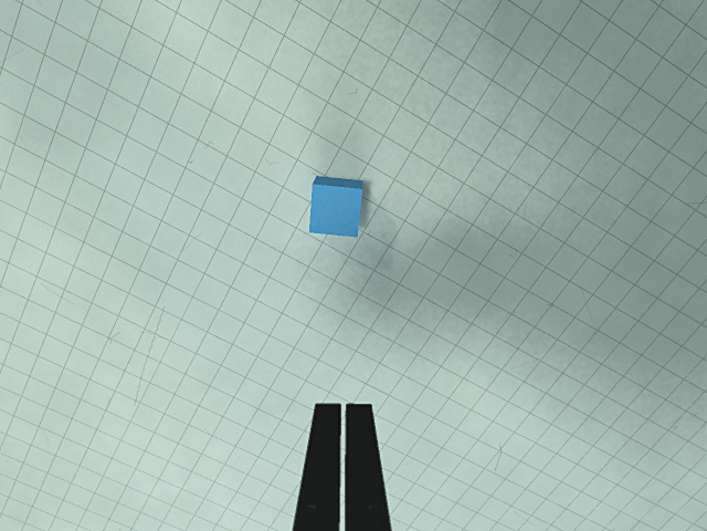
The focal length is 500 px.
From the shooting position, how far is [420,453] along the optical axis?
36.6cm

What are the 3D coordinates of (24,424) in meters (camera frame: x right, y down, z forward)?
(-0.237, 0.114, 0.361)

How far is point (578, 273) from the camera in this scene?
0.318m

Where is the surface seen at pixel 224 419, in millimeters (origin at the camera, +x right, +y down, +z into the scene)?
(-92, 110, 358)

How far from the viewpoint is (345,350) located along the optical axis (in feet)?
1.110

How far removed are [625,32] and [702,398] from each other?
250 mm

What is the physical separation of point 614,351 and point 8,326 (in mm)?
407

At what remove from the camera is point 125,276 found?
32.2 centimetres

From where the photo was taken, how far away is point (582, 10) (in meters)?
0.269

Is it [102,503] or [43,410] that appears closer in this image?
[43,410]

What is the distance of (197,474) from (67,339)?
0.445 ft

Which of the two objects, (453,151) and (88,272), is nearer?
(453,151)

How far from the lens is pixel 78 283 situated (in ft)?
1.065

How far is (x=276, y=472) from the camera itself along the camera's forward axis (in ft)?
1.224

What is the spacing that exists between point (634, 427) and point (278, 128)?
31.8cm

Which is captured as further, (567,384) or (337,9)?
(567,384)

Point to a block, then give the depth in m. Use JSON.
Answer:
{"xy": [335, 206], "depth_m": 0.278}

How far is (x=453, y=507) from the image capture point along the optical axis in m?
0.382
